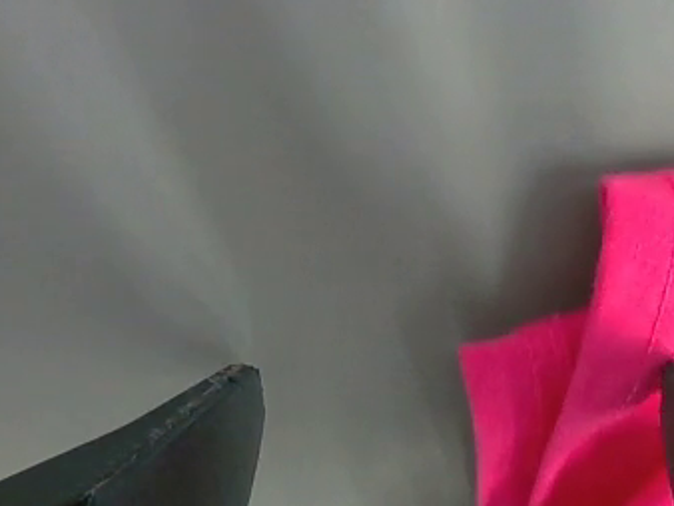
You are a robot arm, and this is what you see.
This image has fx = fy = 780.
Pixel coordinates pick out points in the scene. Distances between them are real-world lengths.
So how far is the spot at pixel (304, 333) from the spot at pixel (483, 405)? 3.9 centimeters
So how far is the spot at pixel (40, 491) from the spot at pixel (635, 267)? 10.0 centimeters
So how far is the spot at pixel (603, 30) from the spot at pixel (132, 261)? 9.6 centimeters
